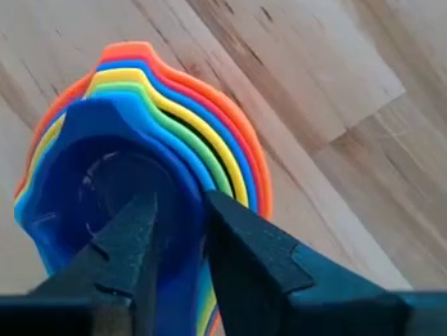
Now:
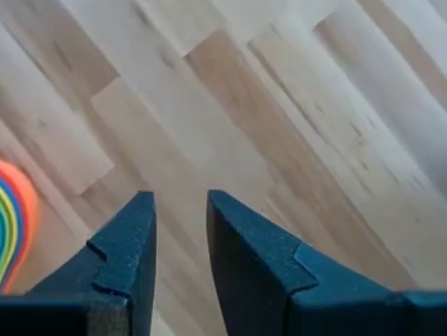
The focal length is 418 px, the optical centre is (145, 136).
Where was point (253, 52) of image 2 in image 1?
out of view
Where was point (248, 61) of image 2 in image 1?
out of view
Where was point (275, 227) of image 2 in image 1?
on the gripper
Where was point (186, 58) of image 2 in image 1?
out of view
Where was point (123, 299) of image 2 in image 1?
on the gripper
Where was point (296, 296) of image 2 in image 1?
on the gripper
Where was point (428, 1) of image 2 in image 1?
out of view
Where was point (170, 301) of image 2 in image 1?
out of view
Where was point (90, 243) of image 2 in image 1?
on the gripper
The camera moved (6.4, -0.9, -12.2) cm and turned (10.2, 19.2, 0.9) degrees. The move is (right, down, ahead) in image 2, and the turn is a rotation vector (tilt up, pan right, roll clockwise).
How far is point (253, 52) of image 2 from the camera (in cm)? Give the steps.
In image 1: out of view, so can't triangulate
Depth by eye ≈ 31.5 cm
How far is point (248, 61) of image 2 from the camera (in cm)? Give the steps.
In image 1: out of view, so can't triangulate
Depth by eye ≈ 31.4 cm
